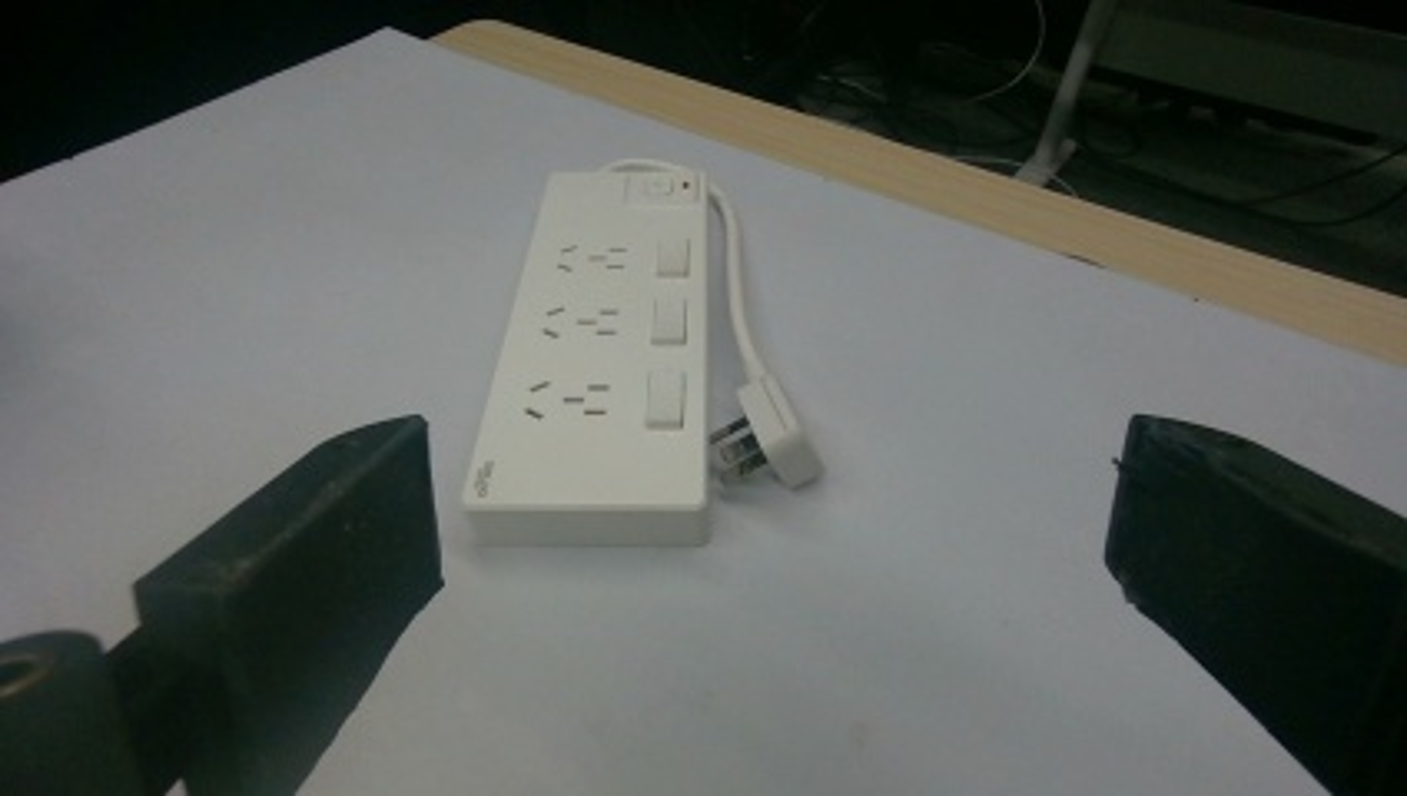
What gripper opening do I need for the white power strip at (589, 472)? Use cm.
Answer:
8 cm.
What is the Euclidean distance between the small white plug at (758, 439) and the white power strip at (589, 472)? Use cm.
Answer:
6 cm.
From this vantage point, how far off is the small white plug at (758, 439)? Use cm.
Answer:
26 cm.
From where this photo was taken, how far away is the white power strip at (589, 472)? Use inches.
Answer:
10 in.
